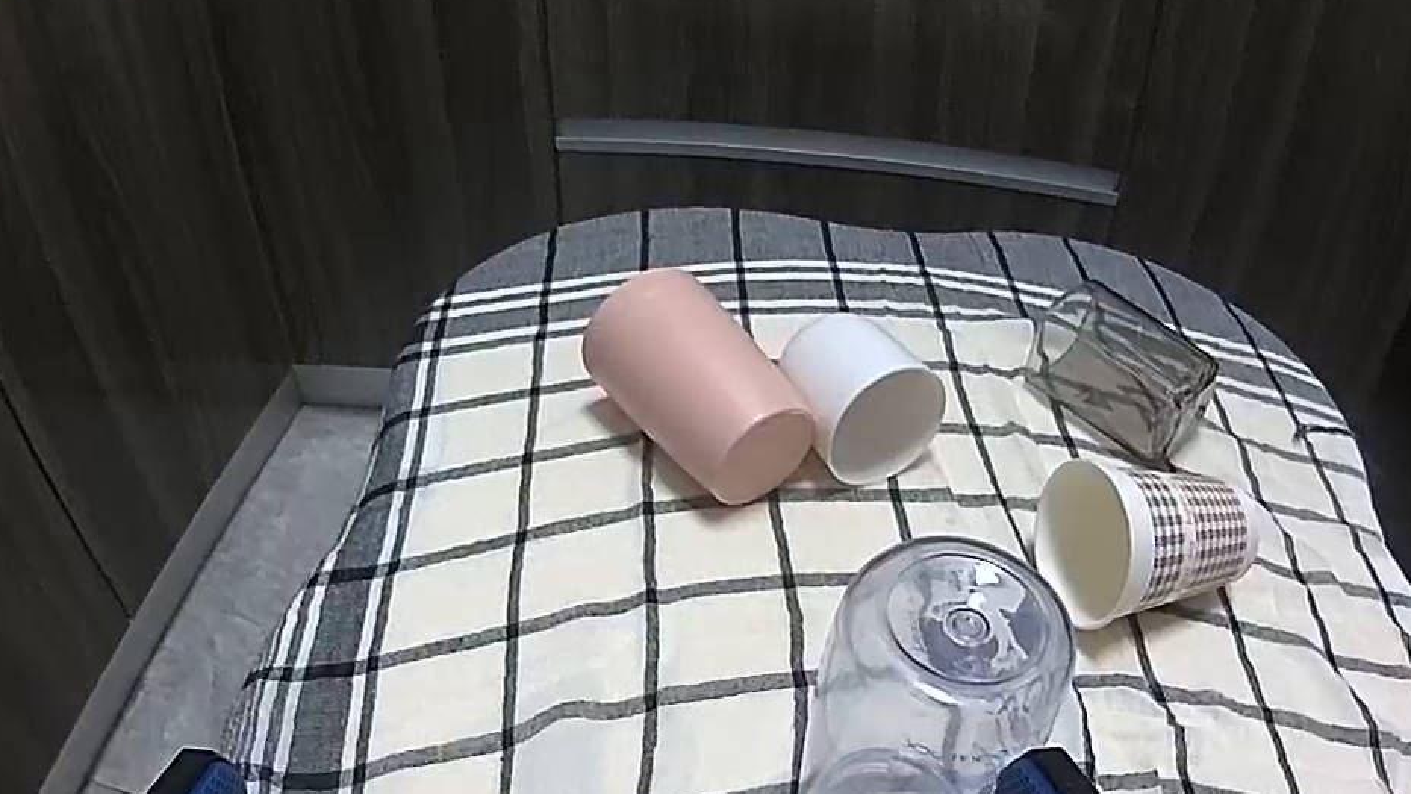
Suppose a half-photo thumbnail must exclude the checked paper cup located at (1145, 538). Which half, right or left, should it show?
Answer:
left
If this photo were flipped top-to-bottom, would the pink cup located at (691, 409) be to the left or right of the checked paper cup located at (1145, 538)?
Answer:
left
